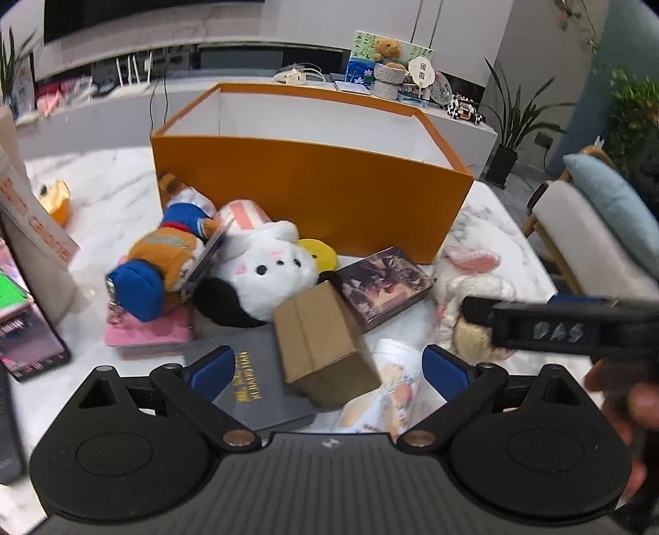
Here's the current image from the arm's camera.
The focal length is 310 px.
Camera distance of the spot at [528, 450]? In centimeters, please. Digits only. 4.7
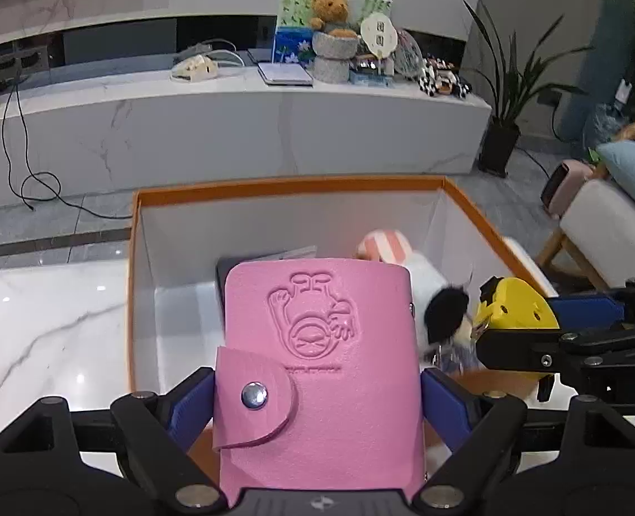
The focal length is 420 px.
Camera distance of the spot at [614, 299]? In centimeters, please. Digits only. 17.7
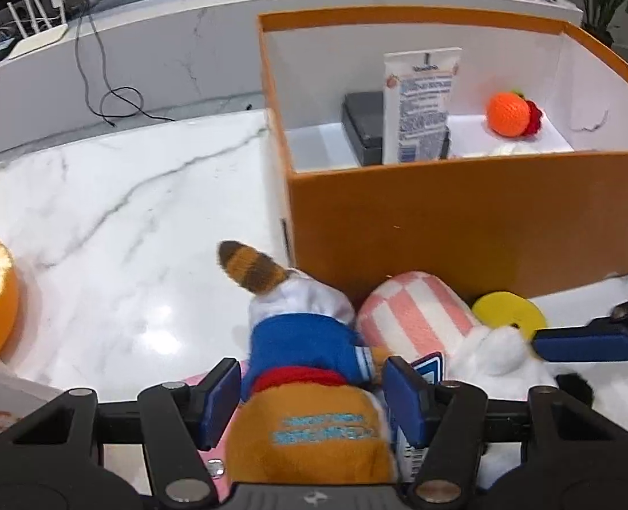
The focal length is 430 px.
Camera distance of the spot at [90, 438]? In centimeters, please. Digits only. 7.2
